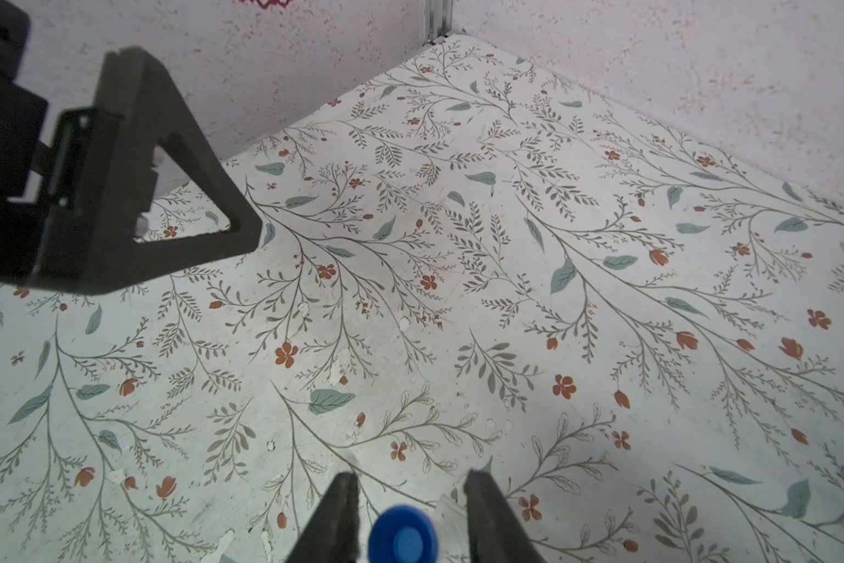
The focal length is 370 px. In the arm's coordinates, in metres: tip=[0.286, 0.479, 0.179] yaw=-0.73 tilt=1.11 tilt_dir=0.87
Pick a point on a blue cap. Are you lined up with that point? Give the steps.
Blue cap: at (404, 546)
Spot straight below the gripper: (411, 497)
Error right in the image ≈ -0.002 m
Error up in the image ≈ -0.010 m
Image right, in the arm's axes = (cos(yaw), sin(yaw)) = (cos(-0.73), sin(-0.73)) = (0.745, -0.667)
Image up, in the arm's axes = (-sin(yaw), cos(yaw)) = (0.667, 0.745)
Move = error right × image right + error up × image up = -0.002 × (0.745, -0.667) + (-0.010) × (0.667, 0.745) = (-0.008, -0.006) m
Target = tip + move = (0.286, 0.479) + (-0.008, -0.006) = (0.278, 0.473) m
Distance to move = √((-0.008)² + (-0.006)²) = 0.010 m
Lined up (within 0.02 m)? 0.010 < 0.02, so yes
